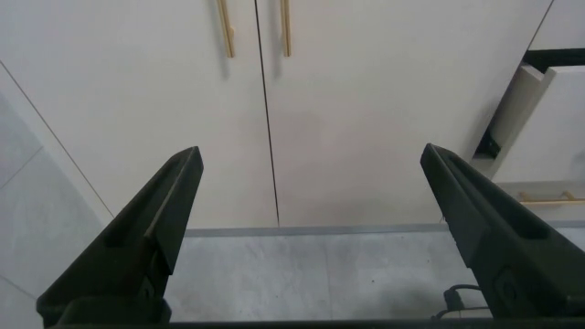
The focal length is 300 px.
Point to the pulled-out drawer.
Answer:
(538, 119)

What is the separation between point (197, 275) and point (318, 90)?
0.563 meters

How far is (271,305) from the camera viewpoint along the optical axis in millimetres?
699

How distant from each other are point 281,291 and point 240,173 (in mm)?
327

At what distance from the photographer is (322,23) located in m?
0.404

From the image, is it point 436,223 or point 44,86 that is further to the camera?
point 436,223

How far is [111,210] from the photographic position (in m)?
0.668

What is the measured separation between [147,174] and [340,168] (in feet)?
1.265

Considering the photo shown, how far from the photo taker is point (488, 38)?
423 millimetres

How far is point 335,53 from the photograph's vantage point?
0.434 m

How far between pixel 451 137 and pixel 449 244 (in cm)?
39.6

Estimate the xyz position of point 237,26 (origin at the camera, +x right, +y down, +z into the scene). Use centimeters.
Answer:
(-7.3, -19.2, 40.4)

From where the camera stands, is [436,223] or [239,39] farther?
[436,223]

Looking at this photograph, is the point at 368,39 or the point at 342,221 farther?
the point at 342,221

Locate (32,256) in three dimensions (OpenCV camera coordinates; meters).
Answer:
(-0.461, 0.161, 0.523)

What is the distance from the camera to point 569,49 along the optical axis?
440 millimetres

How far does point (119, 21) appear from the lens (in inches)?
15.65

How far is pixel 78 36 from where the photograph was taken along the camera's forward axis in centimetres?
41.1
